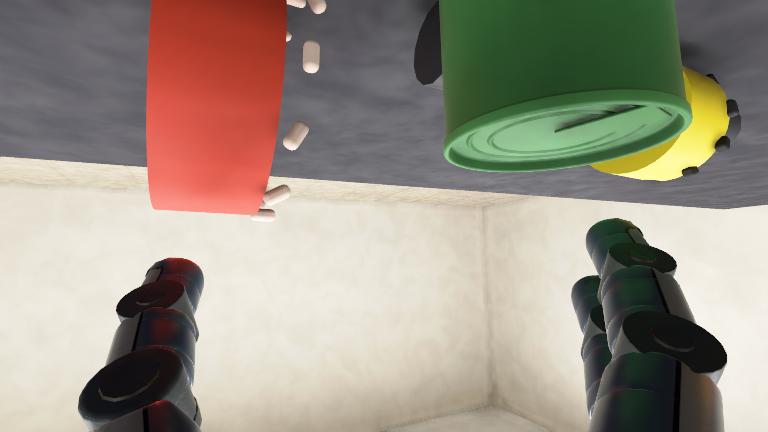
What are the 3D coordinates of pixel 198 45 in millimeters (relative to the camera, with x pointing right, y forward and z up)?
(-52, 109, 48)

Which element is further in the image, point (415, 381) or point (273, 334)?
point (415, 381)

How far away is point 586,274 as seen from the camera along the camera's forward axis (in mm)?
4951

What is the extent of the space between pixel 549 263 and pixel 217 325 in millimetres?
4486

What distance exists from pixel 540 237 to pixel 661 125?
5.94 m

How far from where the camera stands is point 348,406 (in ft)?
17.42

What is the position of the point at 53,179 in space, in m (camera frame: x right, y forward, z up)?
(-3.360, 3.928, 0.371)

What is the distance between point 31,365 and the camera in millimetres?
3917

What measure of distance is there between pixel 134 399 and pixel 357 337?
568.3 centimetres

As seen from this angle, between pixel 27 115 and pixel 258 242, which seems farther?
pixel 258 242

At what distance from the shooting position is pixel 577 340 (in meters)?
5.04

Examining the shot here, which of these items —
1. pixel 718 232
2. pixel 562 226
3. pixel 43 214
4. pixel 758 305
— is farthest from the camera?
pixel 562 226

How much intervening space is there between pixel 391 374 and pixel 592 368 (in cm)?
600.9

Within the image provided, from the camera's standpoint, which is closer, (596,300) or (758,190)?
(596,300)

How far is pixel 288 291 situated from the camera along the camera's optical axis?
5.13 m

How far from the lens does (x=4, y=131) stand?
1.116 ft

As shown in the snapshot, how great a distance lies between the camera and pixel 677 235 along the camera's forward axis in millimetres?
4036

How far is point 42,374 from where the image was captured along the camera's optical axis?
3.95 metres

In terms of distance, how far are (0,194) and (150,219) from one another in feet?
4.43

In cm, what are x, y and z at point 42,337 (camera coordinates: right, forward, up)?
(-351.7, 398.0, -125.1)

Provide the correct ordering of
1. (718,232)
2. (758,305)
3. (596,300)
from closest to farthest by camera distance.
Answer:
1. (596,300)
2. (758,305)
3. (718,232)

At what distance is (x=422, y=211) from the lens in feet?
20.41

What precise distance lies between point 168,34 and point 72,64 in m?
0.18
